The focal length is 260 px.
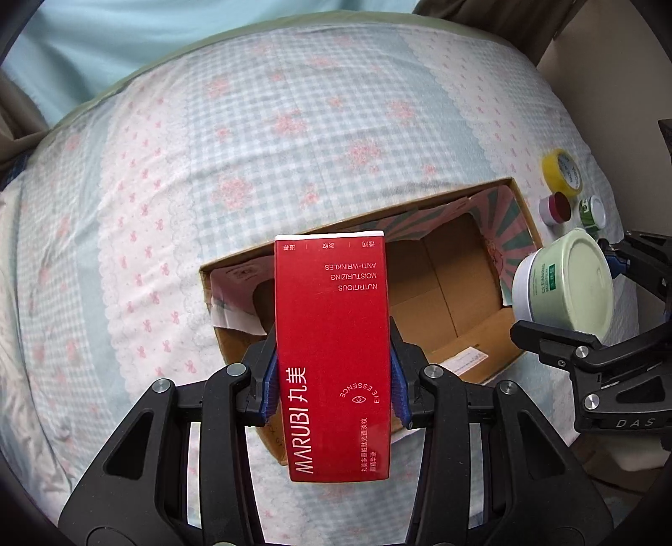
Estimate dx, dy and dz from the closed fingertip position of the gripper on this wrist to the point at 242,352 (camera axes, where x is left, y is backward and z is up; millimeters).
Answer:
(76, -62, -43)

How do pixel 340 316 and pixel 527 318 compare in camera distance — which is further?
pixel 527 318

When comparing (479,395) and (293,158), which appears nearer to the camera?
(479,395)

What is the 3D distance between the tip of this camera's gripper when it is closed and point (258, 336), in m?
0.133

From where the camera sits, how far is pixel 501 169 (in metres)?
0.332

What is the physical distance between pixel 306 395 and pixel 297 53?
0.478 metres

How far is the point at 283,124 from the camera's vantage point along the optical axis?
12.24 inches

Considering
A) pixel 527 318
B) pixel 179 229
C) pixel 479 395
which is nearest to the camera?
pixel 479 395

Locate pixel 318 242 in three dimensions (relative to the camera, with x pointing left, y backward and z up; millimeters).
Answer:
(6, -86, 5)

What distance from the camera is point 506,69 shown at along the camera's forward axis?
39.3 centimetres

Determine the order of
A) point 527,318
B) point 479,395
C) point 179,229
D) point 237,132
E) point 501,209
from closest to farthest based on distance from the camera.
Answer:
point 479,395 → point 527,318 → point 501,209 → point 179,229 → point 237,132

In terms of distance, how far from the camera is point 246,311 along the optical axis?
0.225 metres

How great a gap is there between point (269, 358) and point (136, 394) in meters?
0.315

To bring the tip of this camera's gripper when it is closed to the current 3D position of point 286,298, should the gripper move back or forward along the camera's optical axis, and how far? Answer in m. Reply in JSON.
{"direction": "back", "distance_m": 0.047}

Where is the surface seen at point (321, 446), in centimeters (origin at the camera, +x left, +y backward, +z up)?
(0.5, -7.4, -6.7)

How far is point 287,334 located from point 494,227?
0.288 m

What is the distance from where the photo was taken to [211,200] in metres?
0.284

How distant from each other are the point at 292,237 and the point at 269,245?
10.2 centimetres

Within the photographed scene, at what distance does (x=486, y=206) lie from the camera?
270 mm

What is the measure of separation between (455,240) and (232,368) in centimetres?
29.8

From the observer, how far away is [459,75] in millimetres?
367

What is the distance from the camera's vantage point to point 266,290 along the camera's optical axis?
0.266 metres

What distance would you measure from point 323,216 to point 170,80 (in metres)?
0.396

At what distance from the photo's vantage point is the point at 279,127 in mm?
310

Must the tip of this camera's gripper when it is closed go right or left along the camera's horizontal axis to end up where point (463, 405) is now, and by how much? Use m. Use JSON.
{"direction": "right", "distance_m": 0.036}

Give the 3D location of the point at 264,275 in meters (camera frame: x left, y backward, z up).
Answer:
(0.068, -0.240, -0.017)
